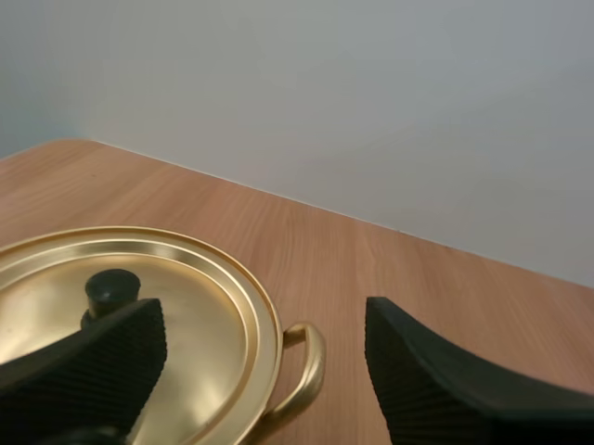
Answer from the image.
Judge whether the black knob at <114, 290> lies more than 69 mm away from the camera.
Yep
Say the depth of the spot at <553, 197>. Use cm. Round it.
46 cm
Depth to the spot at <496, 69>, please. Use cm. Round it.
39 cm
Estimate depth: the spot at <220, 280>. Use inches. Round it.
10 in
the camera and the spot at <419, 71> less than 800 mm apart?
Yep
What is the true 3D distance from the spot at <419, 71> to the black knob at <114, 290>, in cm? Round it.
38 cm
